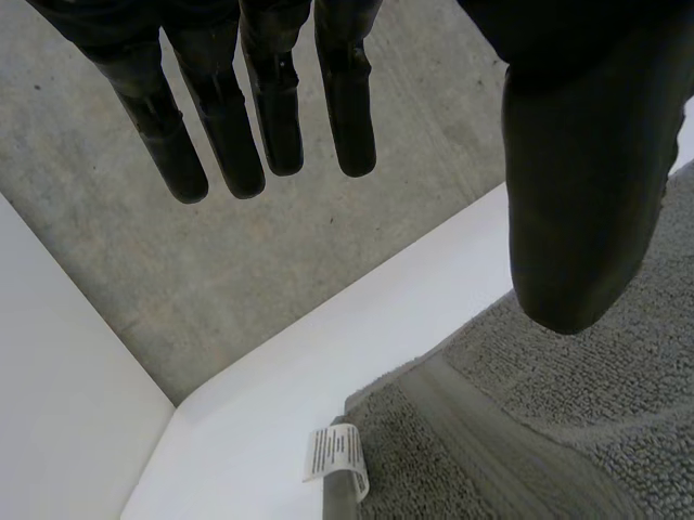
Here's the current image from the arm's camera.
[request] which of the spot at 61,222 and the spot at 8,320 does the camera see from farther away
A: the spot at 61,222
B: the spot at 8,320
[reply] A
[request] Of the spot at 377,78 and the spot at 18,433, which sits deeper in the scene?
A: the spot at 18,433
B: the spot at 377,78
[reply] B
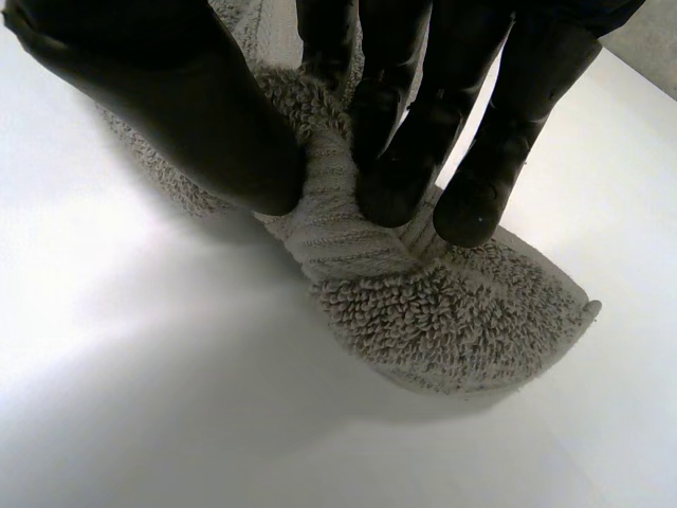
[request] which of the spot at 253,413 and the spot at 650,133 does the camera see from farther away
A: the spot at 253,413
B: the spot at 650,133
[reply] B
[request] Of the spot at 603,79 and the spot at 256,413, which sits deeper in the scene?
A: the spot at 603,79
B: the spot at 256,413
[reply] A
